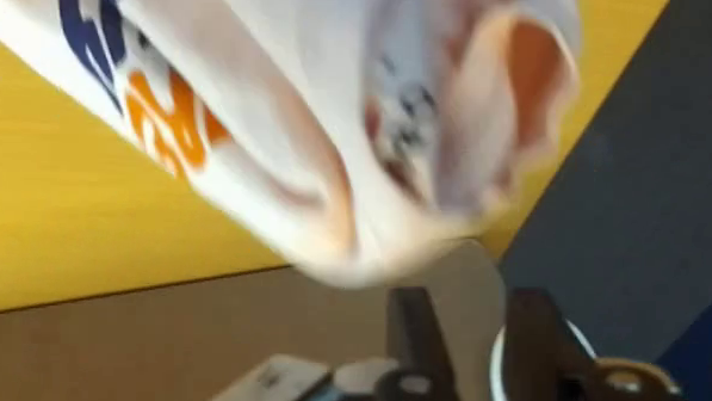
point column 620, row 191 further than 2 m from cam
no
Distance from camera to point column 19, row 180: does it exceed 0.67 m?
no
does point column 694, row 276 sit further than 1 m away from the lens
yes
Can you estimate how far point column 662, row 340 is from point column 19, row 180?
approx. 1.86 m
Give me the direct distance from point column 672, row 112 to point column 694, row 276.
approx. 0.52 m
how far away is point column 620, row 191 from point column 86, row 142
approx. 1.36 m
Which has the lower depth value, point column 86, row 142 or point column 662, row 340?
point column 86, row 142
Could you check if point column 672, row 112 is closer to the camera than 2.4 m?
yes
